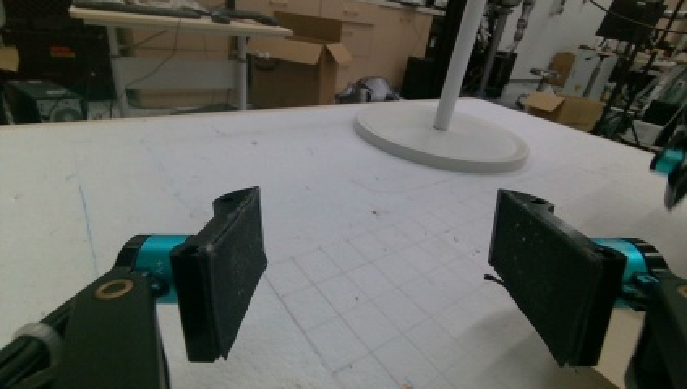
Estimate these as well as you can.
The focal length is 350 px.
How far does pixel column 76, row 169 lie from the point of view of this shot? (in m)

0.262

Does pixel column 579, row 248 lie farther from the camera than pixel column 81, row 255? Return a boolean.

False

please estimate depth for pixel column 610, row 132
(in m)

2.777

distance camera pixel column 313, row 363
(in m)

0.148

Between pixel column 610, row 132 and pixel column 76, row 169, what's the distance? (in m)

3.456

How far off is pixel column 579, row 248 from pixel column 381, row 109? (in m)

0.435

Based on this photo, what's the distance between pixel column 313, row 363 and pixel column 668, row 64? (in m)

4.270

